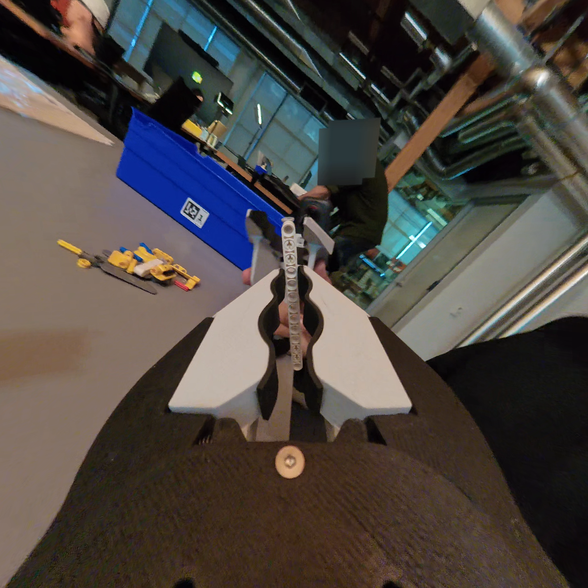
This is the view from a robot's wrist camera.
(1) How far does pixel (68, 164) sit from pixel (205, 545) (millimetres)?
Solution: 450mm
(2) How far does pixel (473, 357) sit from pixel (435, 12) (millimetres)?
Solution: 2927mm
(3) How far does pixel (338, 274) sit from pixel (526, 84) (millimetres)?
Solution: 3318mm
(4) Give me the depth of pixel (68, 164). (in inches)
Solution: 13in
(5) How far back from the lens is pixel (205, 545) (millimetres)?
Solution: 40mm
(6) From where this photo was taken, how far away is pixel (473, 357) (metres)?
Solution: 0.31m
